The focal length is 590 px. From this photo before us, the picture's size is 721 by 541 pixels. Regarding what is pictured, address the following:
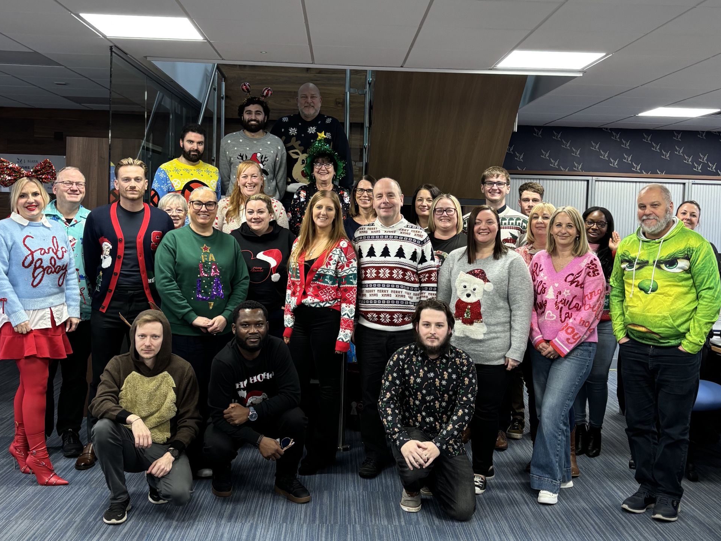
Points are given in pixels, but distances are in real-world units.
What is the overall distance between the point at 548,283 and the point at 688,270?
63 cm

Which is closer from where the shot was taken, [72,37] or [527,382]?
[527,382]

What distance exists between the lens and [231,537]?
263 centimetres

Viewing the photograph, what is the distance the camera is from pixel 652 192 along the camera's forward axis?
287 cm

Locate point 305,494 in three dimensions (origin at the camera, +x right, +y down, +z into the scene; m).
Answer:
(-0.28, 1.13, 3.00)

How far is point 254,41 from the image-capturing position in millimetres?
4328

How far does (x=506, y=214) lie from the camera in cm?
402

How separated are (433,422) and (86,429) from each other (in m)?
2.35

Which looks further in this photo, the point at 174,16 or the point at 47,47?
the point at 47,47

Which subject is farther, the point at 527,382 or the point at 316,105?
the point at 316,105

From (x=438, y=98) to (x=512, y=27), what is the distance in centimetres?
182

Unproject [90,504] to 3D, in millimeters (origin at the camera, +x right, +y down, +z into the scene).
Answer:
(-1331, 1153, 2909)

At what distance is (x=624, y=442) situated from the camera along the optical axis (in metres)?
4.05

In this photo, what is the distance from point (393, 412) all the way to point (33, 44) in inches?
160

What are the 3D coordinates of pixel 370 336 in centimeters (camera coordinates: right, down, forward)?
(5, 36, 321)

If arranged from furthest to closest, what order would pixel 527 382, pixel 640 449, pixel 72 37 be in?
1. pixel 72 37
2. pixel 527 382
3. pixel 640 449

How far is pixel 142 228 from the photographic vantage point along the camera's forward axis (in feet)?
11.0

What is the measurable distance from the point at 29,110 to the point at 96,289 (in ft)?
17.5

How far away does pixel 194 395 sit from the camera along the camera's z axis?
119 inches

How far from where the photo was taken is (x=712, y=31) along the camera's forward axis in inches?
158

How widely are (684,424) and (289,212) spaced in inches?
109

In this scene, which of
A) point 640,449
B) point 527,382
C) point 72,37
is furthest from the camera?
point 72,37

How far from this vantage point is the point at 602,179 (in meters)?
8.43
